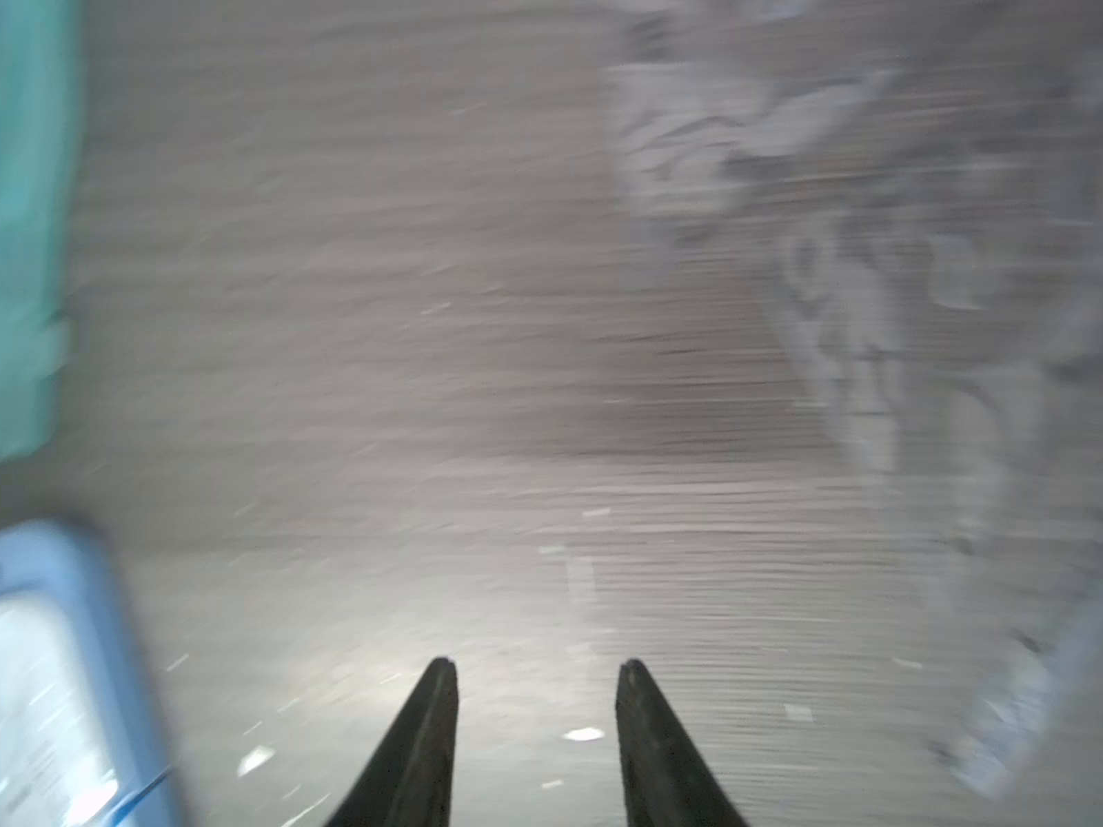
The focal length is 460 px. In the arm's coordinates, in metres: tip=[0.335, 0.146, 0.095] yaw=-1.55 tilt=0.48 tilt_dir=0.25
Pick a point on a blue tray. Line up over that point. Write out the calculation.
Blue tray: pixel (21, 185)
Spot straight below the gripper: (581, 559)
Error right in the image ≈ -0.232 m
Error up in the image ≈ 0.140 m
Image right, in the arm's axes = (cos(yaw), sin(yaw)) = (cos(-1.55), sin(-1.55)) = (0.021, -1.000)
Image up, in the arm's axes = (-sin(yaw), cos(yaw)) = (1.000, 0.021)
Move = error right · image right + error up · image up = -0.232 · (0.021, -1.000) + 0.140 · (1.000, 0.021) = (0.135, 0.235) m
New position = tip + move = (0.335, 0.146) + (0.135, 0.235) = (0.470, 0.381) m
Length of the move = √(0.135² + 0.235²) = 0.271 m
Lined up before the move (within 0.02 m)? 0.271 ≥ 0.02, so no
